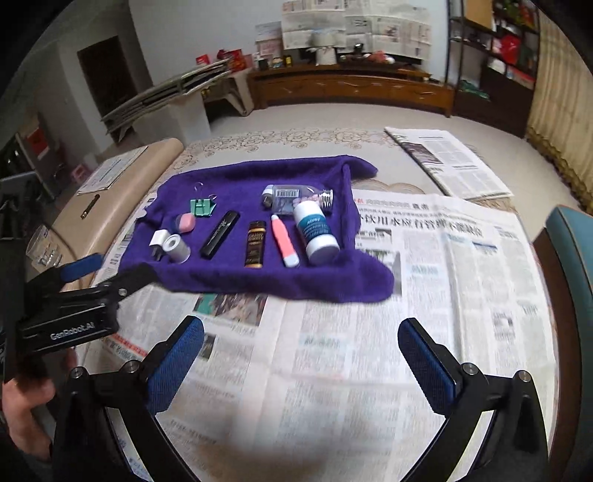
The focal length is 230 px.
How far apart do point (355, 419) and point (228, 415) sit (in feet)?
0.398

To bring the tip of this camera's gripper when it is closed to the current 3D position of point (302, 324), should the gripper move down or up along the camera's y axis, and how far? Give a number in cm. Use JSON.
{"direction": "down", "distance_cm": 3.6}

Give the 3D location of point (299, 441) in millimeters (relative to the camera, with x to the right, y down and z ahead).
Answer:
(-1, 172, 157)

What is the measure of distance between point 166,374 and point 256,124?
1.890 m

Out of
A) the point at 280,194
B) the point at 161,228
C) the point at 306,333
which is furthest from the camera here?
the point at 161,228

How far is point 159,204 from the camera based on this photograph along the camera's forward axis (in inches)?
13.56

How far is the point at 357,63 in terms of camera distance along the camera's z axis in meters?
1.347

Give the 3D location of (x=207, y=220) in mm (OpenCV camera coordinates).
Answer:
(-144, -50, 331)

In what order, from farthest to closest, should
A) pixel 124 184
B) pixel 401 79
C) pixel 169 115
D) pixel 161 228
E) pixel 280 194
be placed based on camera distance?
pixel 401 79
pixel 169 115
pixel 124 184
pixel 161 228
pixel 280 194

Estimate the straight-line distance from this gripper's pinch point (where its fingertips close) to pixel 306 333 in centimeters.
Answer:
10.2

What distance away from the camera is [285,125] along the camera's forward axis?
1.503 m

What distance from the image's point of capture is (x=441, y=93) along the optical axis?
133.2 centimetres

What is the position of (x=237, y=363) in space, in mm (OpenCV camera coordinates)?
(-65, 112, 208)

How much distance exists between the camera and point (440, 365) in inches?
2.61

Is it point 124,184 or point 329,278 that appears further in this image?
point 124,184

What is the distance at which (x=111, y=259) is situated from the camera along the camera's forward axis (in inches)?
12.79

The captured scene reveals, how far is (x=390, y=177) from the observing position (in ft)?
1.147

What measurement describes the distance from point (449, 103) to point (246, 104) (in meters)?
1.840

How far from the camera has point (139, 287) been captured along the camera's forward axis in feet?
0.473

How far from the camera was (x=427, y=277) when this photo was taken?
0.777 feet

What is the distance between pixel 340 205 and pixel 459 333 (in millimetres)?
217

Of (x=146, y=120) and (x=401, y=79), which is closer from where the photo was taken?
(x=146, y=120)

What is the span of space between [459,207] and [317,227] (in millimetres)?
234

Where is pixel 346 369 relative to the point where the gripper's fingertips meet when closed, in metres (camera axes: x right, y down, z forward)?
(0.042, 0.074, 0.065)

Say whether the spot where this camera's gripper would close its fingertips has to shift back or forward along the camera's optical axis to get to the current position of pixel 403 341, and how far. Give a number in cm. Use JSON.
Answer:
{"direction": "back", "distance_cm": 3.3}

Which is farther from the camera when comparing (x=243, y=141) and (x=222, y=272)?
(x=243, y=141)

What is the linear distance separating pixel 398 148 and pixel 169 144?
0.574 m
